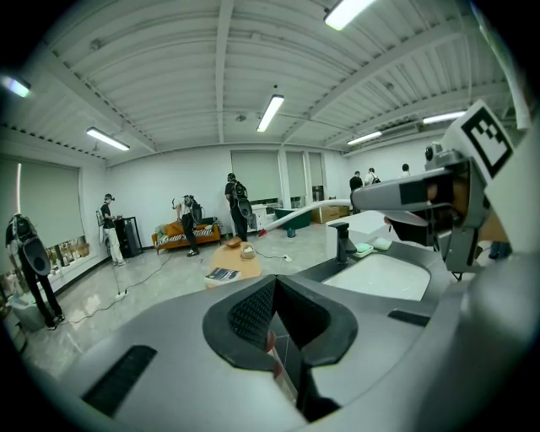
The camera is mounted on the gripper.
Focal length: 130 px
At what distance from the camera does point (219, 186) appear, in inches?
129 inches.
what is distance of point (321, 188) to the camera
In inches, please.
180 inches.
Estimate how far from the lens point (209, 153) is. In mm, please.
3111 millimeters.
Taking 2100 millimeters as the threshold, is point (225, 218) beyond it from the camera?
Yep.
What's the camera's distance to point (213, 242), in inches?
119 inches.
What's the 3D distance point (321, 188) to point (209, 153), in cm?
393 centimeters.
